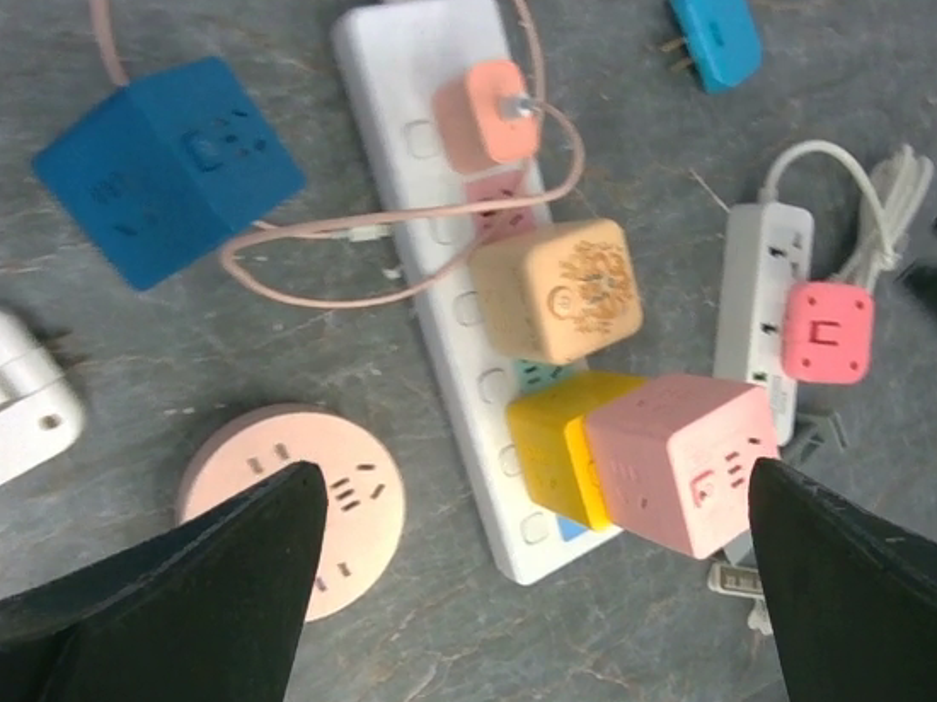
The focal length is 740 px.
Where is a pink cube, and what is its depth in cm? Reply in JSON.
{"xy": [678, 438], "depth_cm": 29.4}
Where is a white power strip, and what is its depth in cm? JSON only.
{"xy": [413, 41], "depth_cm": 33.8}
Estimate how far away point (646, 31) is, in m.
0.442
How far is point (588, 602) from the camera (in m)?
0.466
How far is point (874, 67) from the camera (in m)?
0.552
